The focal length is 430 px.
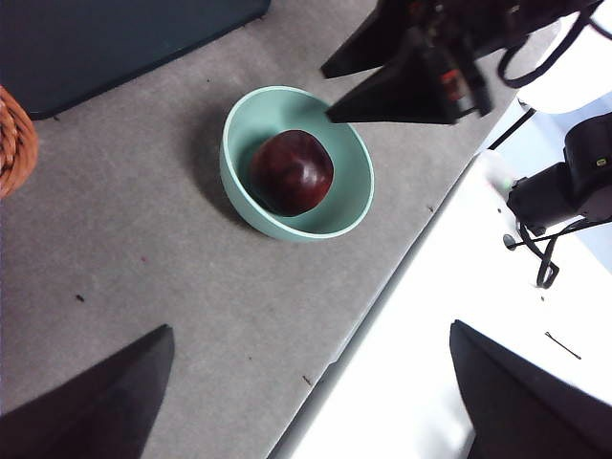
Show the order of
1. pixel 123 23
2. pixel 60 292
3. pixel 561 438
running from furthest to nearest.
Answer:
pixel 123 23 > pixel 60 292 > pixel 561 438

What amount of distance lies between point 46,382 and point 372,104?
0.843ft

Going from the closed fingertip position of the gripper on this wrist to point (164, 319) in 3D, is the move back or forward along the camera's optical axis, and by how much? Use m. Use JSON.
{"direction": "forward", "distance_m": 0.157}

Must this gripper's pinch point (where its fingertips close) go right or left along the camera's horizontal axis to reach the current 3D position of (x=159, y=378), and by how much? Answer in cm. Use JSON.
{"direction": "left", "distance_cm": 4.0}

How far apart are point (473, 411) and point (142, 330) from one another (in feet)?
0.725

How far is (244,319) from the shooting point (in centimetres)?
30.6

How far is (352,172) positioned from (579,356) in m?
0.341

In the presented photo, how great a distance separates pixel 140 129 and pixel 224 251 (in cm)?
10.8

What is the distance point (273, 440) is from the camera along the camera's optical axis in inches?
11.32

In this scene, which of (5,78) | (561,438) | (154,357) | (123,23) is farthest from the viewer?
(123,23)

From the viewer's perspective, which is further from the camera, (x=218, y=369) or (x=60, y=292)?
(x=218, y=369)

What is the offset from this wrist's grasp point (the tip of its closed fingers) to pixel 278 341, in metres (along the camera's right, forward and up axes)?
(-0.026, 0.190, -0.051)

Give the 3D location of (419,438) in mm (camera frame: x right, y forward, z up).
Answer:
(83, 340, -163)

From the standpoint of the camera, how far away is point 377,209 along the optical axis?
1.325ft

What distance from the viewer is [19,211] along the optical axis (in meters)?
0.260

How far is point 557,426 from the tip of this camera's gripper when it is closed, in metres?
0.063

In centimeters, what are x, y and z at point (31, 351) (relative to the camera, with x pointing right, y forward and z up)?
(-15.6, 24.0, -6.7)

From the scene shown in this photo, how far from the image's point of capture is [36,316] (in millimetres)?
247

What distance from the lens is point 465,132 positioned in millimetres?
514

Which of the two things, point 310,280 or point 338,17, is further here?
point 338,17

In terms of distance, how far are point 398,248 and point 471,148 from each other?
0.190 metres

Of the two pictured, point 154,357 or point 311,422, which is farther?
point 311,422

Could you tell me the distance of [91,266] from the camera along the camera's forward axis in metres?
0.270

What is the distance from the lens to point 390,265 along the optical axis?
38.8cm

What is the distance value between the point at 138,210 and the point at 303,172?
115mm

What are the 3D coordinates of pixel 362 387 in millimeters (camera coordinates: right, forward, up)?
(38, 332, -120)

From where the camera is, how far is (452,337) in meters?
0.119
